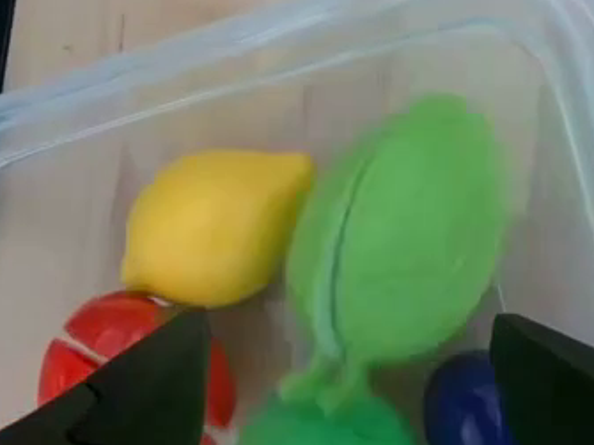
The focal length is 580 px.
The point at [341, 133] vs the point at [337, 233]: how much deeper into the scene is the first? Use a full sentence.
The difference in camera distance, the point at [341, 133] minus the point at [337, 233], is 2.5 inches.

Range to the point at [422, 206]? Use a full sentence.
In this image, the depth of the point at [422, 206] is roughly 4.8 inches.

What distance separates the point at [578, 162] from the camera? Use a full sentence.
The distance from the camera to the point at [578, 162] is 6.4 inches.

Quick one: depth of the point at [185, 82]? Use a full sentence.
Measured from the camera, the point at [185, 82] is 5.4 inches away.

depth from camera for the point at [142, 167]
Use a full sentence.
Measured from the camera, the point at [142, 167] is 8.0 inches away.

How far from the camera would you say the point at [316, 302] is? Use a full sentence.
The camera is separated from the point at [316, 302] by 4.8 inches.

